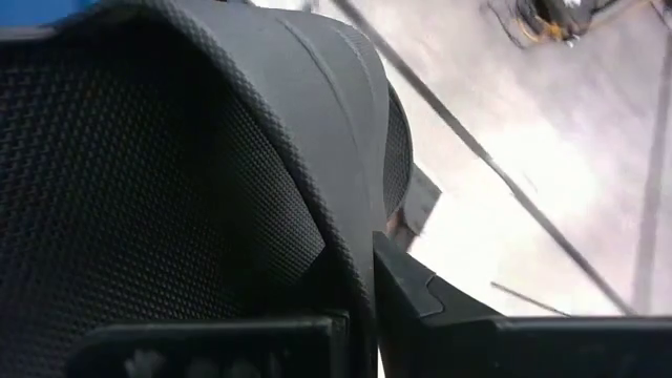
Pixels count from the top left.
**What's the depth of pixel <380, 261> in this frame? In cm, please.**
8.3 cm or so.

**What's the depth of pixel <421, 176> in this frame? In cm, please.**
34.5 cm or so.

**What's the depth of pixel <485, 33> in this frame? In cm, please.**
201.3 cm or so.

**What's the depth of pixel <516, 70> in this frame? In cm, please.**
205.4 cm or so.

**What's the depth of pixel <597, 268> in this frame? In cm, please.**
194.0 cm or so.

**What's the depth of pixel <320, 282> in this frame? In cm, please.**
7.0 cm or so.

